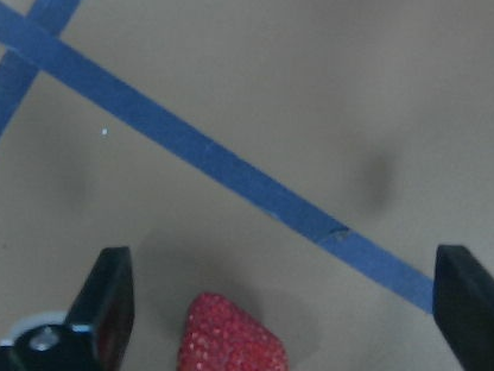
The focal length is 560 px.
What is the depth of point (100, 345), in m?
0.114
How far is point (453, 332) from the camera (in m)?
0.133
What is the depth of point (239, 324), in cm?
15.8
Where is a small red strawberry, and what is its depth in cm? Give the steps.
Pixel: (230, 359)
Endpoints: (178, 355), (285, 355)
Span in the image = 285 - 178 = 107 px
True span ≈ 3.1 cm
Depth = focal length * true span / span in the image = 560 * 3.1 / 107 = 16.2 cm
